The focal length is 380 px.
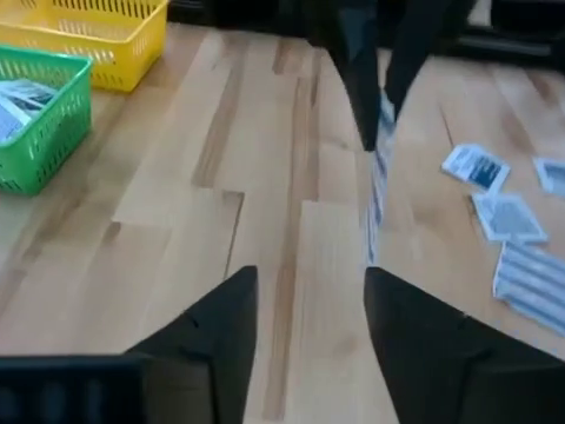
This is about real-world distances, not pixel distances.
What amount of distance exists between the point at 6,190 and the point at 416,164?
12.69 inches

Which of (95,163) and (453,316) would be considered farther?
(95,163)

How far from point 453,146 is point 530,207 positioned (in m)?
0.085

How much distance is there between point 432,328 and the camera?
70 millimetres

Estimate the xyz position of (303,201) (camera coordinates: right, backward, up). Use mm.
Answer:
(16, -293, 8)

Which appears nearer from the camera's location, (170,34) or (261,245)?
(261,245)

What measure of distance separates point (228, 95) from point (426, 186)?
205 millimetres

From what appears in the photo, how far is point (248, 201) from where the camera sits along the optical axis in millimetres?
288

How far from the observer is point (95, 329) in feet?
0.696

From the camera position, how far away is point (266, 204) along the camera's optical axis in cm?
28.7

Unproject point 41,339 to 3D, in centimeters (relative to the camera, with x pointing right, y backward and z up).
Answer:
(-13.2, -20.5, -7.0)

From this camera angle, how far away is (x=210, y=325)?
70 millimetres

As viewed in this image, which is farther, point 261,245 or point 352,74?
point 261,245

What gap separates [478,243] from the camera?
282 millimetres

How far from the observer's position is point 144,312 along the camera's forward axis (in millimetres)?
221

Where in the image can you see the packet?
(377,177)

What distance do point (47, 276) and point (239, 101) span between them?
0.229 meters

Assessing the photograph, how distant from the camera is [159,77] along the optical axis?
0.388 m
